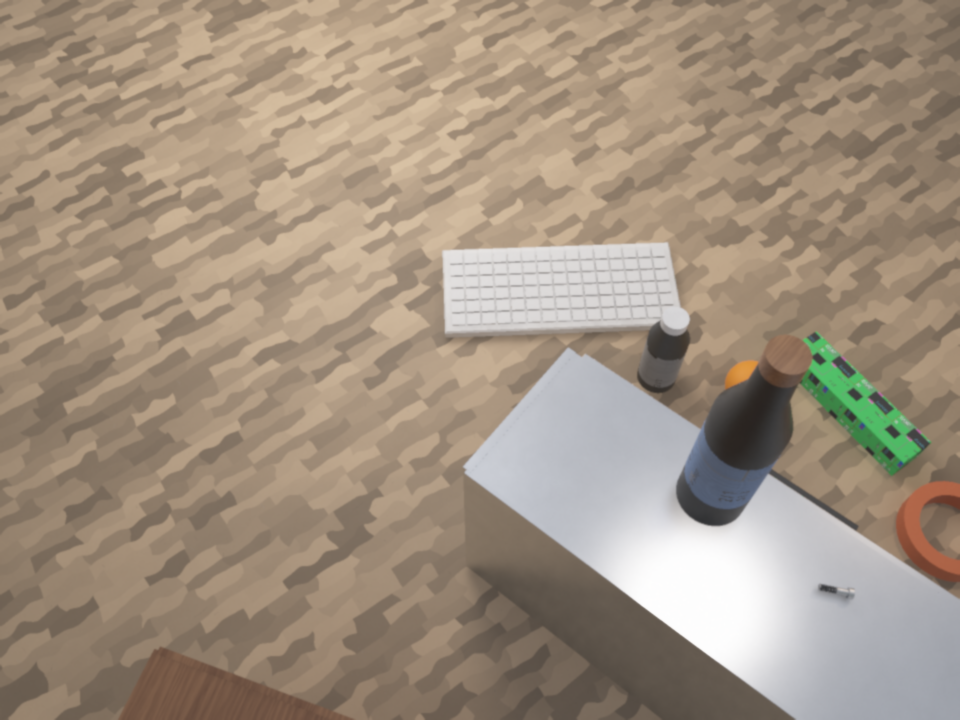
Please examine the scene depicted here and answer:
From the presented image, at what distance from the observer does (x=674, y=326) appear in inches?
40.57

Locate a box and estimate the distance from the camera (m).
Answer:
(861,408), 1.085 m

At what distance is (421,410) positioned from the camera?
3.688ft

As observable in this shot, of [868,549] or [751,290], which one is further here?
[751,290]

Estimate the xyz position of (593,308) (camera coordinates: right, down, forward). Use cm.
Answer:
(14.4, -6.5, 118.4)

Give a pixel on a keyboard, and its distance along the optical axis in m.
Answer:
(557,289), 1.195 m

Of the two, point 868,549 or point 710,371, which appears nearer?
point 868,549

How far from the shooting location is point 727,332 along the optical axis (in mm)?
1182

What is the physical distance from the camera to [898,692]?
714 millimetres

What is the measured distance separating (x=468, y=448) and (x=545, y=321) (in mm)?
194

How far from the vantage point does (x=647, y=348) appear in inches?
42.58

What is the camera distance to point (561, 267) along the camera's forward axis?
3.978 feet

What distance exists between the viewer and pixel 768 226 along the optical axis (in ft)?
4.167

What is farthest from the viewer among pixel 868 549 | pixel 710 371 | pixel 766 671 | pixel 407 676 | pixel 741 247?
pixel 741 247

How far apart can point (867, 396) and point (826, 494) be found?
0.418ft

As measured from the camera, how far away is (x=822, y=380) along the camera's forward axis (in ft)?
3.622

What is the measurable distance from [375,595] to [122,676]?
271 millimetres

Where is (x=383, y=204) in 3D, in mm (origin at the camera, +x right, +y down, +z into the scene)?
(-133, -215, 1287)

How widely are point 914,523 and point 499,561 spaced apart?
471 millimetres
